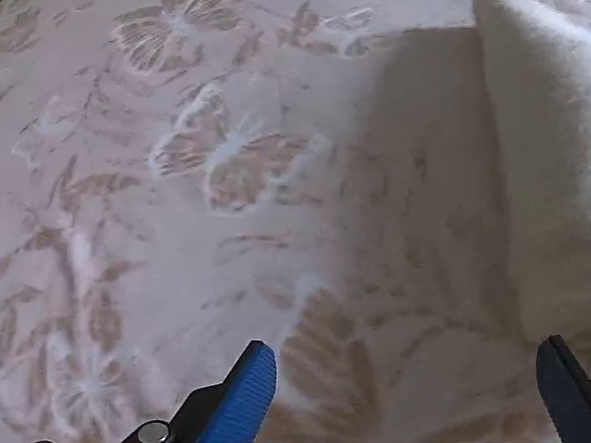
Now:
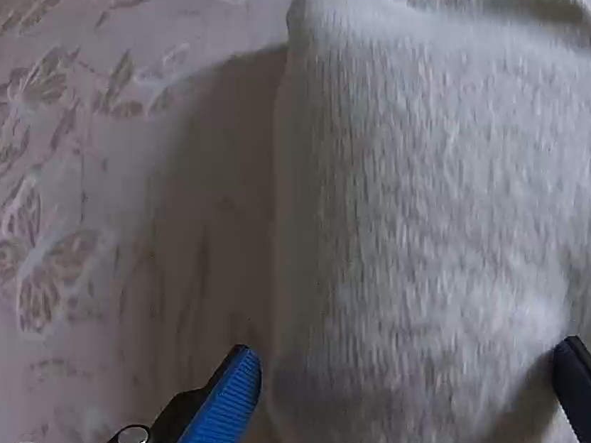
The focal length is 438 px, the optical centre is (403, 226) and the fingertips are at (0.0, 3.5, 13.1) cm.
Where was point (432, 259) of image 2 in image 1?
out of view
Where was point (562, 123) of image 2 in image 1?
out of view
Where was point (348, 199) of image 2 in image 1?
[580, 129]
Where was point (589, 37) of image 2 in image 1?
out of view
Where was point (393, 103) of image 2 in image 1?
out of view
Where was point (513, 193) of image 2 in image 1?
out of view
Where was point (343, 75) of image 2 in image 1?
[559, 54]
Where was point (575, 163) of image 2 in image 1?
out of view
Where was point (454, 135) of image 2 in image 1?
out of view
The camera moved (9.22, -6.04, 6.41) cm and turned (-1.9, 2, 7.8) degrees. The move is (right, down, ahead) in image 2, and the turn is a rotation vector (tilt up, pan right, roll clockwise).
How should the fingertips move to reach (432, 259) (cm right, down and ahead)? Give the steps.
Match in image 1: out of view, so can't triangulate
Depth ≈ 12.6 cm
Right of the camera = (x - centre x) * depth / focal length = (432 - 403) * 12.6 / 438 = 0.8 cm
Down from the camera = (y - centre y) * depth / focal length = (259 - 226) * 12.6 / 438 = 0.9 cm
Offset = (right, down, depth) - fingertips = (0.8, 0.9, 12.6) - (0.0, 3.5, 13.1) = (0.8, -2.6, -0.5) cm
Between the fingers? no
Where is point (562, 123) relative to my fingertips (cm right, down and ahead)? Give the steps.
Match in image 1: out of view, so can't triangulate
Depth ≈ 15.5 cm
Right of the camera ≈ 6.0 cm
Down from the camera ≈ -3.9 cm
Offset = (right, down, depth) - fingertips = (6.0, -3.9, 15.5) - (0.0, 3.5, 13.1) = (6.0, -7.4, 2.4) cm
Between the fingers? no
